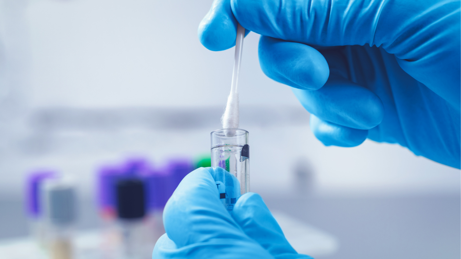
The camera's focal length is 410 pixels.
**Question:** Which is nearer to us in this shot, the clear test tube located at (230, 164) or the spot at (405, 108)?
**Answer:** The clear test tube located at (230, 164) is nearer.

**Question:** Please verify whether the lens is less than 300 millimeters from the spot at (444, 78).
**Answer:** yes

**Question:** In three-dimensional space, how far apart are the clear test tube located at (230, 164) and the blue latex glove located at (217, 225)?
**Answer:** About 24 millimeters apart.

**Question:** What's the depth of the blue latex glove located at (217, 225) in this frame?
**Answer:** 122 millimeters from the camera.

